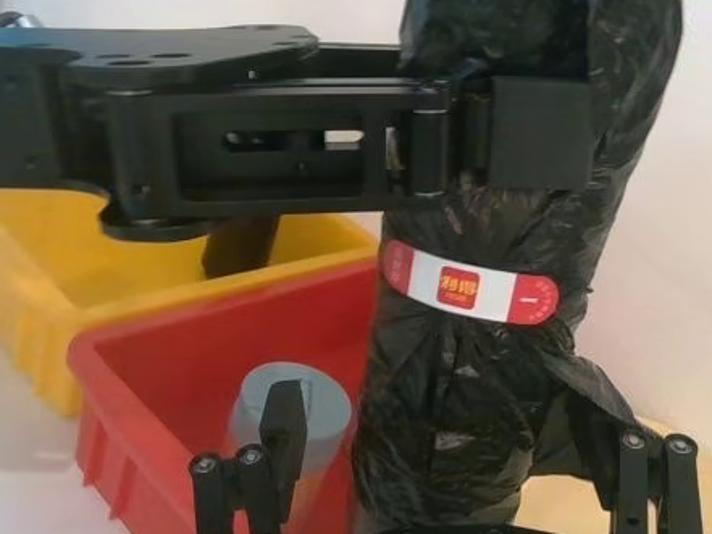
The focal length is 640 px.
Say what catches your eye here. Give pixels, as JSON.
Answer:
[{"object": "red-and-white label band", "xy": [470, 291]}]

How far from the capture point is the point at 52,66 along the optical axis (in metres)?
0.11

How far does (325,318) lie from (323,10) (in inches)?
9.21

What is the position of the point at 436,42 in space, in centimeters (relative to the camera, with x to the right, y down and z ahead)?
(1.4, -3.9, 10.8)

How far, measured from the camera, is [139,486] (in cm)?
27.4

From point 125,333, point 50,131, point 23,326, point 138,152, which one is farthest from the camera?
point 23,326

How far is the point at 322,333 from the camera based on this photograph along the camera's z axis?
1.400 ft

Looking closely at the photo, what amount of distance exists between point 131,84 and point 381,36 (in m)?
0.39

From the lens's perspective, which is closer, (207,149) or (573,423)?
(207,149)

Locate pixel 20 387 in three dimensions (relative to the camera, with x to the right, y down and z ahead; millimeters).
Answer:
(-173, 63, 344)

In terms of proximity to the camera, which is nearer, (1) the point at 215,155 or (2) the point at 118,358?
(1) the point at 215,155

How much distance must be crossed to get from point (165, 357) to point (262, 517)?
0.20 m

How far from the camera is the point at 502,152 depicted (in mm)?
103

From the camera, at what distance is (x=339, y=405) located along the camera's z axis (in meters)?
0.28

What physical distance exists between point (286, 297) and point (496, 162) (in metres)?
0.28

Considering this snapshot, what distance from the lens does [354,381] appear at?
0.43 metres

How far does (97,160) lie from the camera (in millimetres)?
112

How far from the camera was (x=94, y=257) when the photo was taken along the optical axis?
1.530ft
